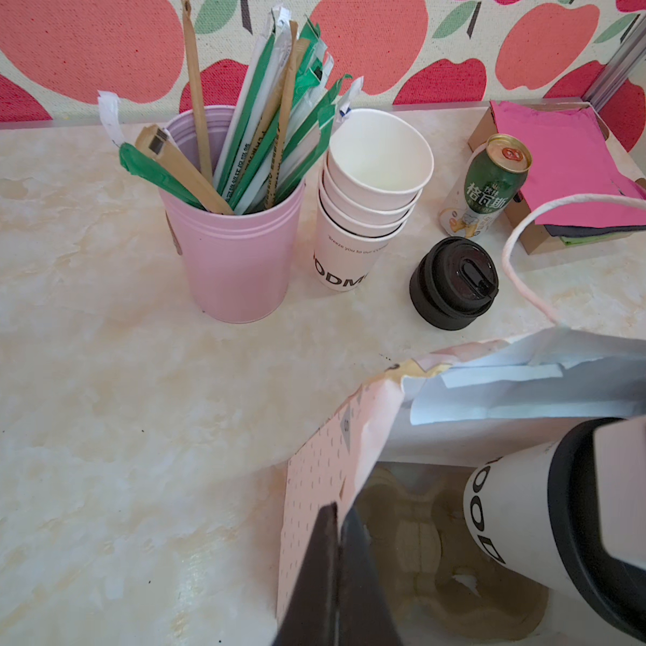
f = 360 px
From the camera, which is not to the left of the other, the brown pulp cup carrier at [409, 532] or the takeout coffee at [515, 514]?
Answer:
the takeout coffee
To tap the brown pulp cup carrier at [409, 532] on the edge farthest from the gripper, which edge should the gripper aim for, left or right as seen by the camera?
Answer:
right
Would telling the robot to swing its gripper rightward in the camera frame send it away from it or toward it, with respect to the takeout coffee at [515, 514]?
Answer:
toward it
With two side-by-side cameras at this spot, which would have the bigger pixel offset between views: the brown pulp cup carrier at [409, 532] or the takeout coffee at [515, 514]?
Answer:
the takeout coffee
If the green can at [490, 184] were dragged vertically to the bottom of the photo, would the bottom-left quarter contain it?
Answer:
no
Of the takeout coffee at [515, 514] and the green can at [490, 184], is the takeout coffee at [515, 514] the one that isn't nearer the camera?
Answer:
no
